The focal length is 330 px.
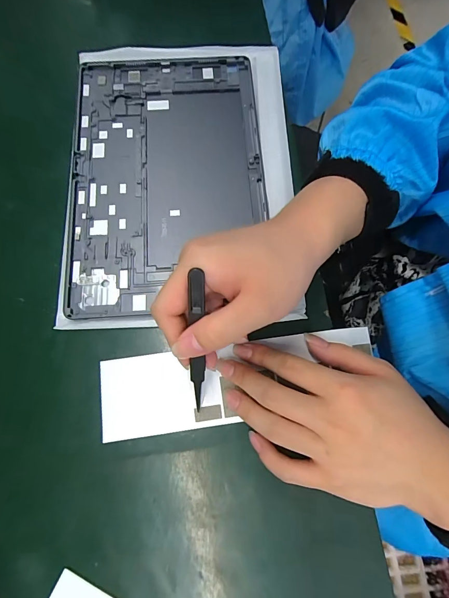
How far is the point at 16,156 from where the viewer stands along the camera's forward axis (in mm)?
317

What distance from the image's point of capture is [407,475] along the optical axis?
207 mm

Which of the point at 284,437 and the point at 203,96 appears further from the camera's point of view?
the point at 203,96

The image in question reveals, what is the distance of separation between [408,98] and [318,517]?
31.6cm

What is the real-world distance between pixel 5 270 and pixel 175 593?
0.273m

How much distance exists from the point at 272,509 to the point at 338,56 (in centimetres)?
83.5

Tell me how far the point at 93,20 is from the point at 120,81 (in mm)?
223

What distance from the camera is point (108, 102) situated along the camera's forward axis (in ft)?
1.028

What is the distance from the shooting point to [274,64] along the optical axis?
0.321 metres

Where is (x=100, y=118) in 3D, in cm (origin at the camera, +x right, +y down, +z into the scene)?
(-11.8, -17.1, 31.0)

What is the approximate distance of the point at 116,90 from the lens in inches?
12.54

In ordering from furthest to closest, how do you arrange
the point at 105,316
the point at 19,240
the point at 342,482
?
1. the point at 19,240
2. the point at 105,316
3. the point at 342,482

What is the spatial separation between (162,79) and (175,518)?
1.244 feet

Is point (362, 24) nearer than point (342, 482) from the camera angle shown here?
No

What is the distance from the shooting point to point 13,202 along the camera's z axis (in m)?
0.297

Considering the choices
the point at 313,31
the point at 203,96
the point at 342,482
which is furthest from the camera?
the point at 313,31

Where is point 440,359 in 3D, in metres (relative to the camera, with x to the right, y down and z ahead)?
(0.171, 0.048, 0.263)

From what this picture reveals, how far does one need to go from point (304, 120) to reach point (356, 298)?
51.3 centimetres

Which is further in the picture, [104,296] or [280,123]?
[280,123]

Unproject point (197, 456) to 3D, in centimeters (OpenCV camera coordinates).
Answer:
(-2.0, 11.4, 23.9)

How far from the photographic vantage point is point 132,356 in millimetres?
255

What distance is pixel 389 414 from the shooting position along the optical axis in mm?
211

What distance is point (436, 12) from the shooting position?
1.214 metres
